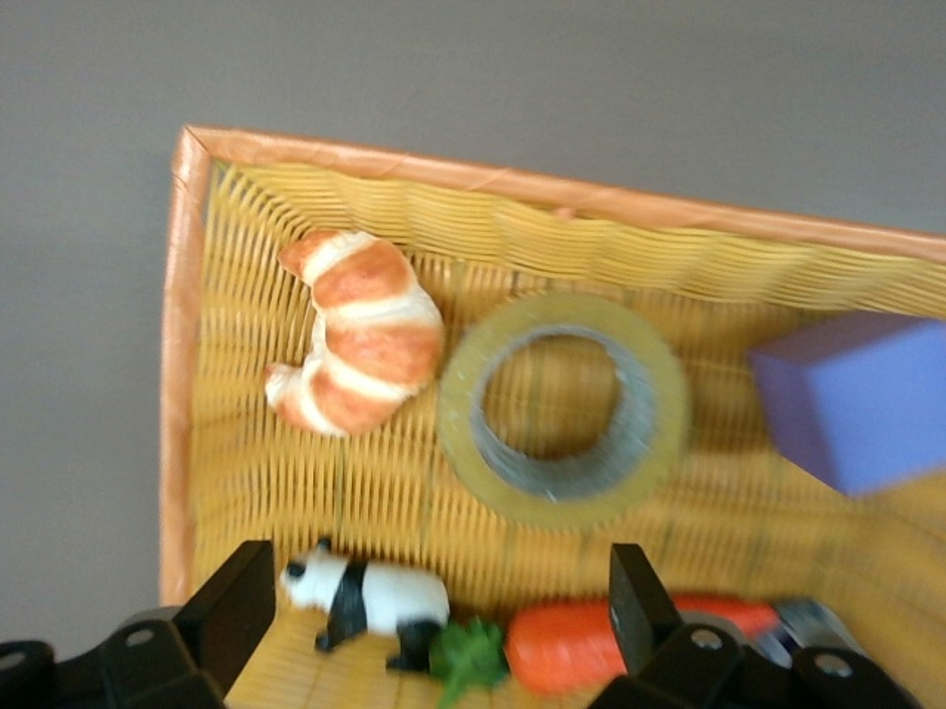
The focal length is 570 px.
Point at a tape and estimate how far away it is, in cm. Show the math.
Location: (586, 488)
Edge pixels: (438, 410), (688, 410)
Apparent size = 688 − 438 = 250 px
True size ≈ 11.1 cm
Depth = focal length × true size / apparent size = 570 × 11.1 / 250 = 25.3 cm
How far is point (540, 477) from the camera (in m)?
0.283
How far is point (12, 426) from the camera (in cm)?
31.3
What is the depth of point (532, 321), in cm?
24.8
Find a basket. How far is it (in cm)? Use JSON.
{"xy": [725, 279], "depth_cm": 27.1}
